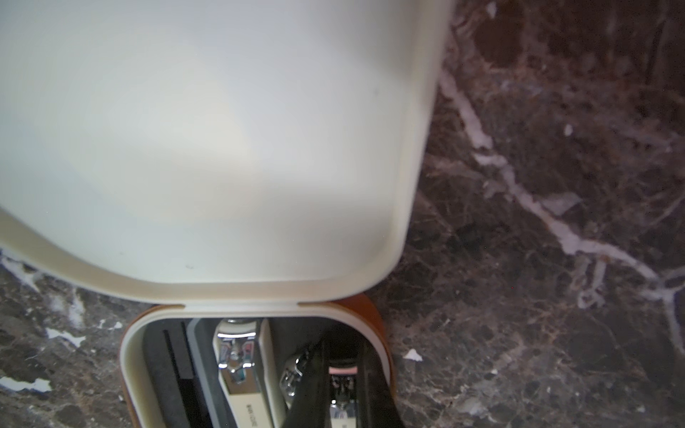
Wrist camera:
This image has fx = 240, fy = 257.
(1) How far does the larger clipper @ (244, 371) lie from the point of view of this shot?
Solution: 9.0 centimetres, roughly.
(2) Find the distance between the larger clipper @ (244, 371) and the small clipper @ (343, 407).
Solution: It comes to 4.0 centimetres.
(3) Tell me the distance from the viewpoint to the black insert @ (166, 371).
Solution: Depth: 9.8 centimetres.
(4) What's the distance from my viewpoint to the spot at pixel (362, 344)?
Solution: That's 8.9 centimetres.
